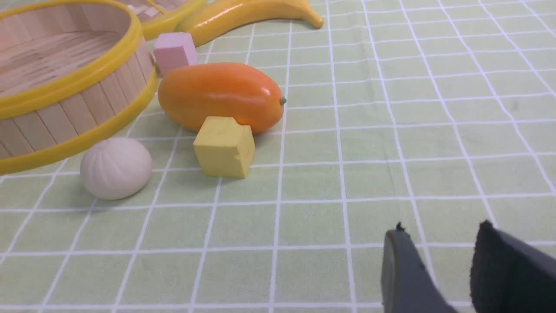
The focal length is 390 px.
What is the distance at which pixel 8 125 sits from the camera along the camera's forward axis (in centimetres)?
33.8

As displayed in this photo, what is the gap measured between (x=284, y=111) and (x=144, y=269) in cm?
19.8

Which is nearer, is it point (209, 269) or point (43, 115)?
point (209, 269)

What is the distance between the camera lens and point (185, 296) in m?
0.263

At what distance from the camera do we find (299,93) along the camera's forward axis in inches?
16.33

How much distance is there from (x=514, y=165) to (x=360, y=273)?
0.519ft

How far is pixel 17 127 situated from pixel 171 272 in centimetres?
19.8

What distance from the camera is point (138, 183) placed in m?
0.325

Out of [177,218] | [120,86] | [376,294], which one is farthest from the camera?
[120,86]

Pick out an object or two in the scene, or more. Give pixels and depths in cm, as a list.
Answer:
- off-white pleated bun (116, 168): 30.9 cm

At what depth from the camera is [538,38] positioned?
1.439 feet

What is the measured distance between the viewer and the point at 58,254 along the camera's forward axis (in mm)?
299

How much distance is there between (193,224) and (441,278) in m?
0.181

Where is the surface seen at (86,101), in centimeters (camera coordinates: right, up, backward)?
(-18.4, 5.7, -36.3)

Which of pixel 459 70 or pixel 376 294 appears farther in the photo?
pixel 459 70

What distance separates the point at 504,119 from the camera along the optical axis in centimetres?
35.1

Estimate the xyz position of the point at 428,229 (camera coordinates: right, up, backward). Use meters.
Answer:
(0.100, -0.046, -0.279)

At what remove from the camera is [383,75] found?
422 mm
